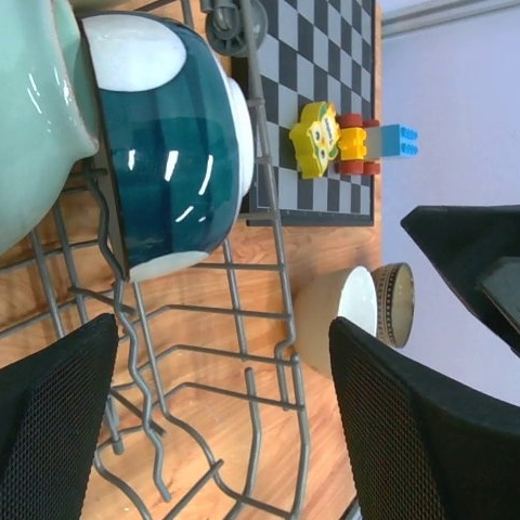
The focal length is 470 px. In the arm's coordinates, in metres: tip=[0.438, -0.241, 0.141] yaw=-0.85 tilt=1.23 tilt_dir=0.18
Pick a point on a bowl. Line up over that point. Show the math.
Bowl: at (178, 125)
Going straight down, the gripper lands at: (2, 310)
Offset right in the picture ≈ -0.003 m
Offset up in the picture ≈ 0.066 m
Picture right, in the arm's axes = (cos(yaw), sin(yaw)) = (cos(-0.85), sin(-0.85)) = (0.660, -0.751)
Picture up, in the arm's axes = (-sin(yaw), cos(yaw)) = (0.751, 0.660)
Move = offset right * picture right + offset up * picture up = -0.003 * (0.660, -0.751) + 0.066 * (0.751, 0.660) = (0.048, 0.046) m
New position = tip + move = (0.438, -0.241) + (0.048, 0.046) = (0.486, -0.195) m
Length of the move = sqrt(0.048^2 + 0.046^2) = 0.066 m
Lined up before the move (within 0.02 m)? 0.066 >= 0.02, so no
